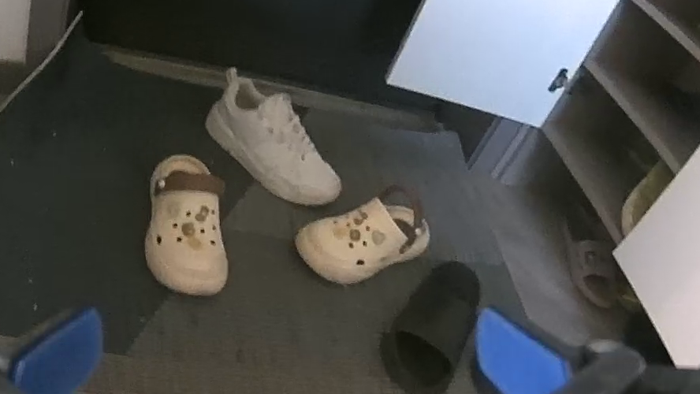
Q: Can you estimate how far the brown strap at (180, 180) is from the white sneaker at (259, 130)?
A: Roughly 216 mm in a straight line.
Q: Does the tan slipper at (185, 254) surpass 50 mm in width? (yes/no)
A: yes
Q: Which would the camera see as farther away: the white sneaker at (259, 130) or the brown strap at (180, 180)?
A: I think the white sneaker.
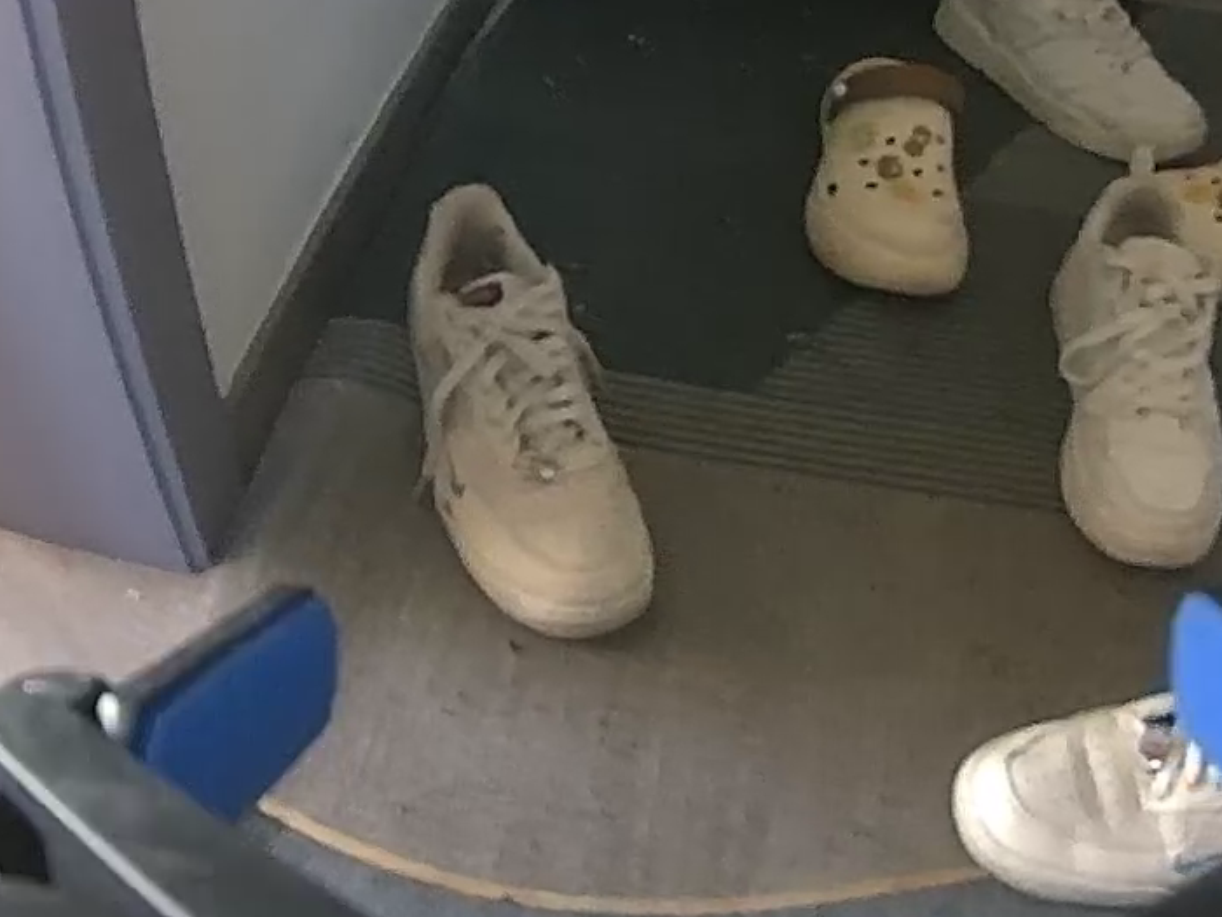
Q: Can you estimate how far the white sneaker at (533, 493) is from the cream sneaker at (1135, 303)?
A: Roughly 383 mm in a straight line.
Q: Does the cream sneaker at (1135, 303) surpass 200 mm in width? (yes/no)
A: no
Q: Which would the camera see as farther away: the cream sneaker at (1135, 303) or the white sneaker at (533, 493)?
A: I think the cream sneaker.
